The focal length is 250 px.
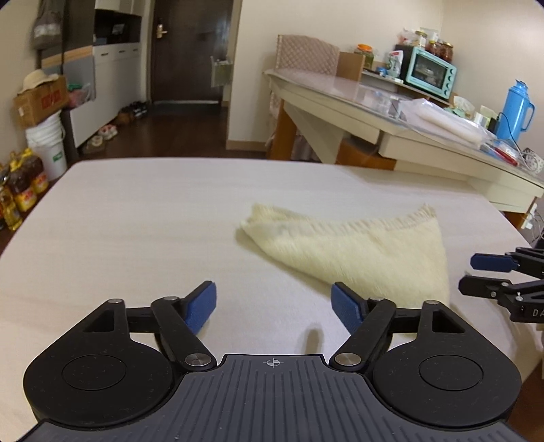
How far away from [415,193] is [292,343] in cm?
32.0

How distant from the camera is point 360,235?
0.767 feet

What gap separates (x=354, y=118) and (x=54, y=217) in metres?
0.450

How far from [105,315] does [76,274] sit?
132mm

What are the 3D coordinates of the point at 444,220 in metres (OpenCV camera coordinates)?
(0.248, -0.007, 0.308)

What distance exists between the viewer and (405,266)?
0.655ft

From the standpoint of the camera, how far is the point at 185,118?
2.439m

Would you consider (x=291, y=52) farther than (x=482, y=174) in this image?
Yes

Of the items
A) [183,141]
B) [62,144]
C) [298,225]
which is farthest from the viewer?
[183,141]

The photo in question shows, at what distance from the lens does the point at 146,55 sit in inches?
91.37

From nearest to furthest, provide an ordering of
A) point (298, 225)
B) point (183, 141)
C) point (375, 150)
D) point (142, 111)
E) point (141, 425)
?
point (141, 425) → point (298, 225) → point (375, 150) → point (183, 141) → point (142, 111)

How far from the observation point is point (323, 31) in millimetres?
1342

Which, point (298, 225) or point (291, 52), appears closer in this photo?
point (298, 225)

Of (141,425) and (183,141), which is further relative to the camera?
(183,141)

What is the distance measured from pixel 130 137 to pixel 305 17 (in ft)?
5.749

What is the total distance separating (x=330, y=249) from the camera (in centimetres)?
21.1

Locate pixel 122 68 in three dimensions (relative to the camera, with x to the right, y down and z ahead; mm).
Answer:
(-1557, -1613, 1913)

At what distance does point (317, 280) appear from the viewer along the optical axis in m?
0.199

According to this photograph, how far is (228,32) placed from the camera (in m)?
2.383

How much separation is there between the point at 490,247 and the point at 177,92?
3388mm

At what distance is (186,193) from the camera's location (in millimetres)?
271

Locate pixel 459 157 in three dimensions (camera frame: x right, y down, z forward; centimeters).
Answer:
(37.1, -13.4, 39.4)

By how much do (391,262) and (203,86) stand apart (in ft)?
10.616
